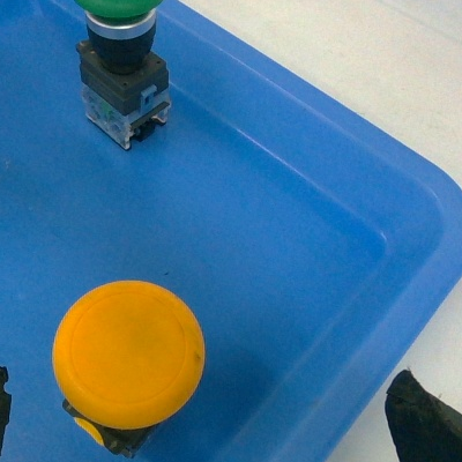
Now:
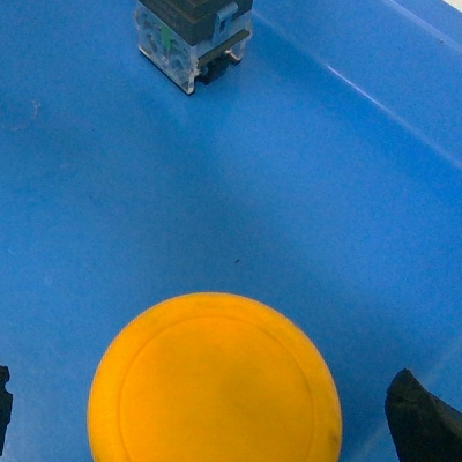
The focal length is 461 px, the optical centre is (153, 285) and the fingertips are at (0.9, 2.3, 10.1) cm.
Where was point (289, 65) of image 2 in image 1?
[202, 124]
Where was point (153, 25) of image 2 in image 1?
[95, 100]
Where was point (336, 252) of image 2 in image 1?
[240, 262]
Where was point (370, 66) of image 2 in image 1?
[261, 125]
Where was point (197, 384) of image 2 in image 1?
[117, 331]
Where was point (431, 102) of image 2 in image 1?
[307, 151]
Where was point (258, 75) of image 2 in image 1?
[179, 132]
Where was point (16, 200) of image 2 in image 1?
out of view
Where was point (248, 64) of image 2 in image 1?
[172, 124]
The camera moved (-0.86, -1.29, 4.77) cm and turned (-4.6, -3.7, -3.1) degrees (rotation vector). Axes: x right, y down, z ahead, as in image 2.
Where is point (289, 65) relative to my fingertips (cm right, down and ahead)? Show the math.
In image 1: (202, 124)
Lens distortion: small
With the camera's turn undone = (202, 124) rotated by (4.6, 3.7, 3.1) degrees = (245, 83)
Disparity in x = 245 - 289 = -44 px
Pixels from centre = 245 - 153 = 92 px
Depth = (focal length * move right - pixels from centre * move ahead) / disparity = (461 * (-0.86) - 92 * 4.77) / (-44) = (-396.46 - 438.84) / (-44) = -835.3 / (-44) = 19.0 cm
Right of the camera = (x - centre x) * depth / focal length = (289 - 153) * 19.0 / 461 = 5.6 cm
Down from the camera = (y - centre y) * depth / focal length = (65 - 285) * 19.0 / 461 = -9.1 cm
From the fingertips = (right, down, depth) - fingertips = (5.6, -9.1, 19.0) - (0.9, 2.3, 10.1) = (4.7, -11.4, 8.9) cm
Between the fingers? no
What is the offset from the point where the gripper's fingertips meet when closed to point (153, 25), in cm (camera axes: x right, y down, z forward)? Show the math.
In image 1: (95, 100)
Lens distortion: small
With the camera's turn undone = (95, 100) rotated by (4.6, 3.7, 3.1) degrees = (135, 54)
Disparity in y = 54 - 25 = 29 px
Pixels from centre = 54 - 285 = -231 px
Depth = (focal length * move down - pixels from centre * move ahead) / disparity = (461 * (-1.29) - (-231) * 4.77) / 29 = (-594.69 - (-1101.87)) / 29 = 507.18 / 29 = 17.5 cm
Right of the camera = (x - centre x) * depth / focal length = (153 - 153) * 17.5 / 461 = 0.0 cm
Down from the camera = (y - centre y) * depth / focal length = (25 - 285) * 17.5 / 461 = -9.9 cm
From the fingertips = (right, down, depth) - fingertips = (0.0, -9.9, 17.5) - (0.9, 2.3, 10.1) = (-0.9, -12.2, 7.4) cm
Between the fingers? no
